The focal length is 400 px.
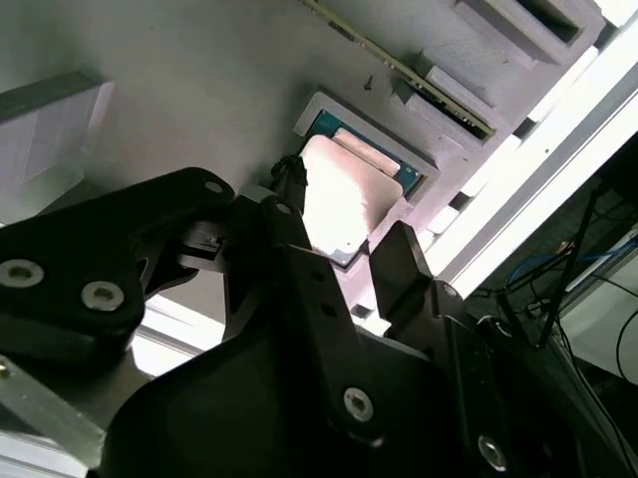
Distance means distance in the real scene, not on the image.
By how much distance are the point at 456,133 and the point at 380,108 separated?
0.106 feet

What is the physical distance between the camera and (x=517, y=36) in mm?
124

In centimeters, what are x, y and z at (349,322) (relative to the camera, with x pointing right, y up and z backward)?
(0.7, -1.8, -8.2)

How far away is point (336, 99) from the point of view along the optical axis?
15.0 cm

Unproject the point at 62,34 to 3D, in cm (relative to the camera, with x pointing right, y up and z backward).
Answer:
(-9.4, 7.4, -14.4)

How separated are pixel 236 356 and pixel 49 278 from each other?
0.034 m

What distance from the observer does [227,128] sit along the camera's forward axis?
6.29 inches

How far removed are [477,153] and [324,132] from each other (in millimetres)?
64

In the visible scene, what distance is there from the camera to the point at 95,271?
70 millimetres

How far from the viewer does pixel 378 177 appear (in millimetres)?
152

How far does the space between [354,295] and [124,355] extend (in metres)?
0.147

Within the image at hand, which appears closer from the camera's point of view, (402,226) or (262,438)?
(262,438)

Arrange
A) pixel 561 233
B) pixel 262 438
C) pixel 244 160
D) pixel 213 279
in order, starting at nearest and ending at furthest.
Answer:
pixel 262 438 < pixel 244 160 < pixel 213 279 < pixel 561 233

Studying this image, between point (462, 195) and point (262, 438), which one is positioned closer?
point (262, 438)

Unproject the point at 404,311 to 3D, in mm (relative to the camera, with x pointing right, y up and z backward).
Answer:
(28, -24, -128)

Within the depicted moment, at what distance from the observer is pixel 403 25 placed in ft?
0.452

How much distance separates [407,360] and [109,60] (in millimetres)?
149

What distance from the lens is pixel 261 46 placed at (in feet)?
0.469

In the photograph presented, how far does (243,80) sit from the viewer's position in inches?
5.88

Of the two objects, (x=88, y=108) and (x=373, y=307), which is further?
(x=373, y=307)

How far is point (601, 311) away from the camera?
1.122 metres

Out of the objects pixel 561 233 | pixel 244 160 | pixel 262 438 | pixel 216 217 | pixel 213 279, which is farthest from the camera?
pixel 561 233
